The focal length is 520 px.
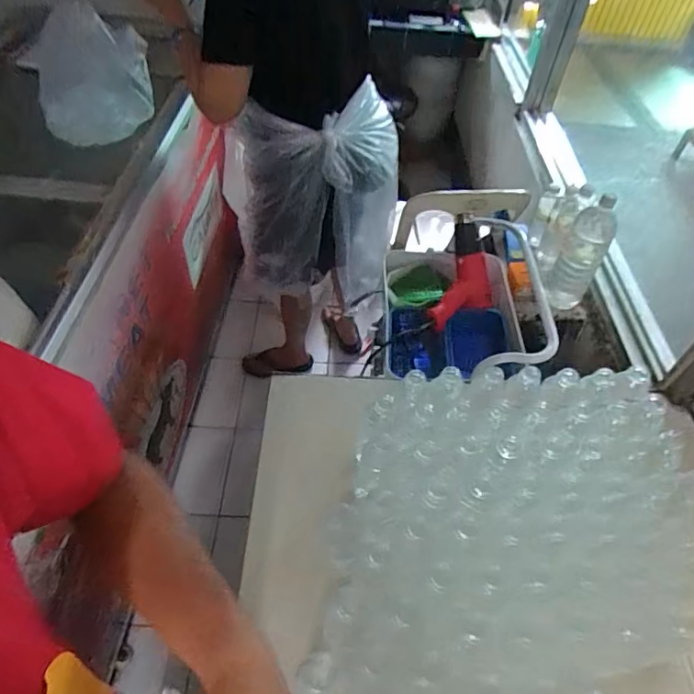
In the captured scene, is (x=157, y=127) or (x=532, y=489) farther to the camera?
(x=157, y=127)

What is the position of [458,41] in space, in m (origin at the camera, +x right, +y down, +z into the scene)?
(0.512, -1.401, 2.373)

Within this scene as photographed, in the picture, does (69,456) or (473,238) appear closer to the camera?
(69,456)

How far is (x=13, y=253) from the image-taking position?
1340 millimetres

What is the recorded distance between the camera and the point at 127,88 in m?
1.276

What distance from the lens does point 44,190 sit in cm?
117.0

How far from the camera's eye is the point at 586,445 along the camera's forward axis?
0.691m

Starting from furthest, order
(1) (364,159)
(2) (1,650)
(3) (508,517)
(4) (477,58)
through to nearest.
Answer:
(4) (477,58) → (1) (364,159) → (3) (508,517) → (2) (1,650)

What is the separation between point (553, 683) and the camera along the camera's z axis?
51.3 cm

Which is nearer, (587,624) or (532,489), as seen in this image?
(587,624)

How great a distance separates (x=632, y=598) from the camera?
22.43 inches

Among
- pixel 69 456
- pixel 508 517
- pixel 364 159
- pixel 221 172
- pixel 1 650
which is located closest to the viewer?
pixel 1 650

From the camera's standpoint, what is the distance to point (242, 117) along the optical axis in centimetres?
119.0

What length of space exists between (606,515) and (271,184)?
3.431 feet

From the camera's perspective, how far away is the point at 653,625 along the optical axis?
553 millimetres

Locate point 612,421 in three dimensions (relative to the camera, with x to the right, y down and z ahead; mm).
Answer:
(373, 105, 725)

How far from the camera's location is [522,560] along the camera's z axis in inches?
23.16

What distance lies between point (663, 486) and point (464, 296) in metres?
0.661

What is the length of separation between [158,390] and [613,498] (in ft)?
3.716

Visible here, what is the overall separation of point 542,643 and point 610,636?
2.96 inches

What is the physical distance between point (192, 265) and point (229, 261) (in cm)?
30.9

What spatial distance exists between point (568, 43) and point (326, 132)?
1.332 meters

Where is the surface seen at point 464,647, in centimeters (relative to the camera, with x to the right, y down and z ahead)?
(11.9, 30.6, 52.7)
